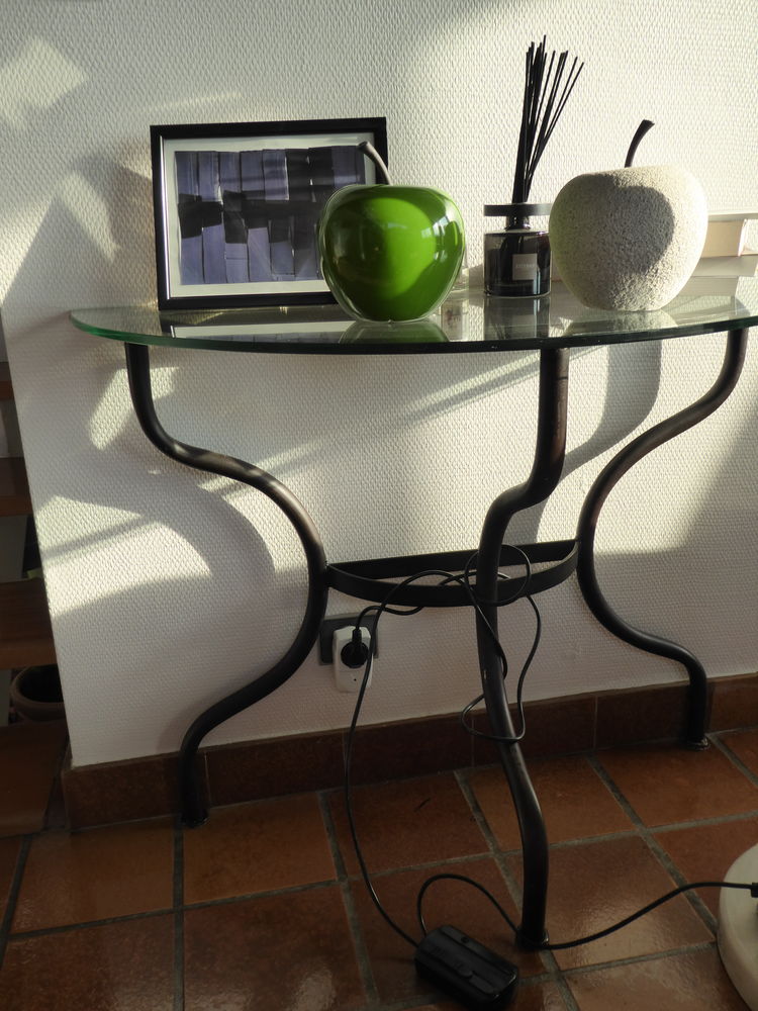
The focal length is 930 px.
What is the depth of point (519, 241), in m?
1.057
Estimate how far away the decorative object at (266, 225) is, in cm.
111.1
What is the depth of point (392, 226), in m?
0.864
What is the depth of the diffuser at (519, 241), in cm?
110.7
